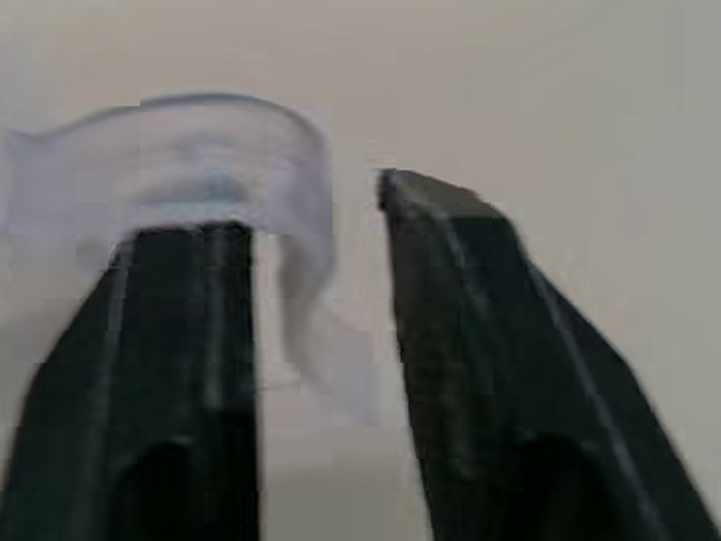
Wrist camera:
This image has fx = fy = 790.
Depth to the point at column 177, row 373, please.

6.1 centimetres.

Depth to the point at column 499, row 235, please.

7.6 centimetres.

Depth to the point at column 493, row 531, please.

6.7 centimetres.

Depth to the point at column 689, row 509, please.

6.3 centimetres.

Depth to the point at column 165, row 329, please.

6.4 centimetres.

Depth to the point at column 397, row 221, please.

8.5 centimetres.

Estimate the distance between the camera and the point at column 81, row 333.

6.5 centimetres.

I'm wondering how far the point at column 493, row 531 is from the point at column 689, row 509.

1.5 centimetres.

